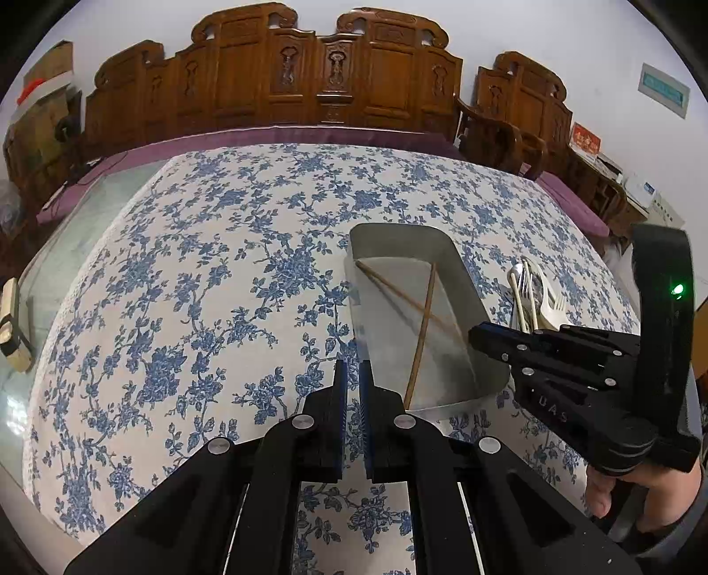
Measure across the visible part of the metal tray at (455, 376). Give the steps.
True size: about 13.3 cm
Edge pixels: (355, 339), (477, 293)
Size in pixels = sqrt((477 - 355)^2 + (339 - 293)^2) = 130 px
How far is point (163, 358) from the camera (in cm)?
22.4
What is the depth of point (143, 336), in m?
0.233
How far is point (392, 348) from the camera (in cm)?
26.3
